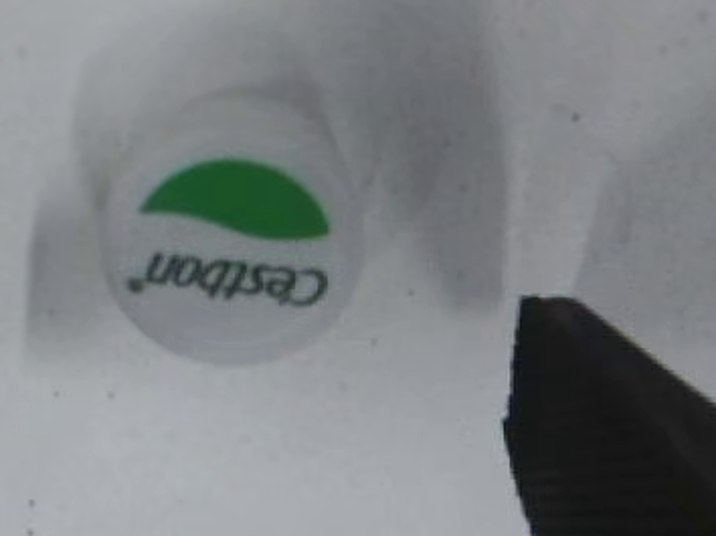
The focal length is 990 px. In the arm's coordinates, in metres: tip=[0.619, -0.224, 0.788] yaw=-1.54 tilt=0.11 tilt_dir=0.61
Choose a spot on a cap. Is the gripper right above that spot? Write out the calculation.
Cap: pixel (229, 255)
Where the gripper would land: (243, 352)
Offset right in the image ≈ 0.000 m
Offset up in the image ≈ 0.018 m
Image right, in the arm's axes = (cos(yaw), sin(yaw)) = (cos(-1.54), sin(-1.54)) = (0.031, -1.000)
Image up, in the arm's axes = (-sin(yaw), cos(yaw)) = (1.000, 0.031)
Move = offset right · image right + offset up · image up = 0.000 · (0.031, -1.000) + 0.018 · (1.000, 0.031) = (0.018, 0.001) m
New position = tip + move = (0.619, -0.224) + (0.018, 0.001) = (0.637, -0.223) m
Distance to move = √(0.018² + 0.001²) = 0.018 m
Lined up (within 0.02 m)? 0.018 < 0.02, so yes
